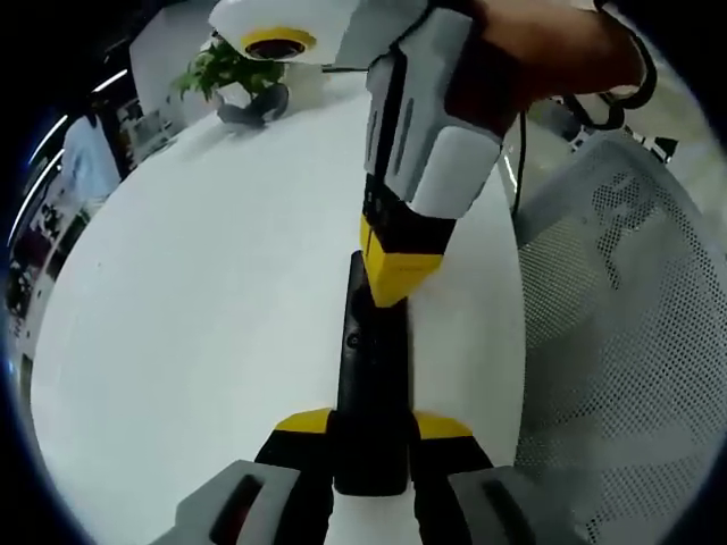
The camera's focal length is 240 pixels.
Straight-line distance, the white table at column 206, row 296 to the black remote control at column 368, row 387?
[A] 15.3 centimetres [B] 26.0 centimetres

[A]

What's the as-the-crow-flies distance from the spot at column 192, row 435 to the spot at column 217, row 246?
[A] 10.0 centimetres [B] 16.9 centimetres

[B]

Compared with the spot at column 331, row 147, is the white table at column 206, row 296 farther from the camera?
[A] No [B] Yes

[A]

Distance between the spot at column 331, row 147 and the spot at column 415, row 366 please
[A] 14.6 centimetres [B] 63.6 centimetres [C] 30.4 centimetres [D] 133.1 centimetres

[C]

I want to know how far the spot at column 500, row 277 is from the camera.
[A] 34.9 centimetres [B] 72.1 centimetres [C] 16.9 centimetres [D] 8.2 centimetres

[C]

Can you tell if the black remote control at column 368, row 387 is more than 20 centimetres away from the camera?
[A] Yes [B] No

[B]

